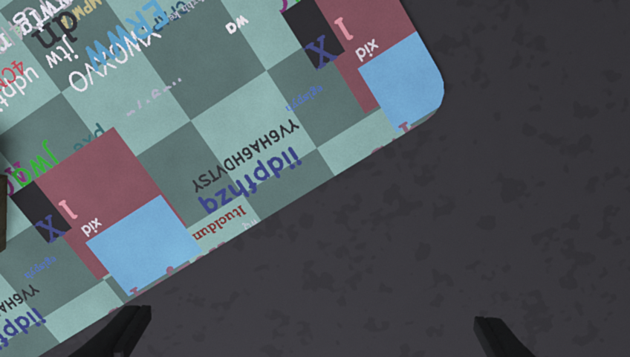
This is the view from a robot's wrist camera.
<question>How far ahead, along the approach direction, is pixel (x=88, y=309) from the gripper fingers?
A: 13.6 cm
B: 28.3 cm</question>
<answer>A</answer>
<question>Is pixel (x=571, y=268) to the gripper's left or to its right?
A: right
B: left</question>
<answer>A</answer>
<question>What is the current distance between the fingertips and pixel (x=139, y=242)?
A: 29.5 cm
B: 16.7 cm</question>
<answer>B</answer>
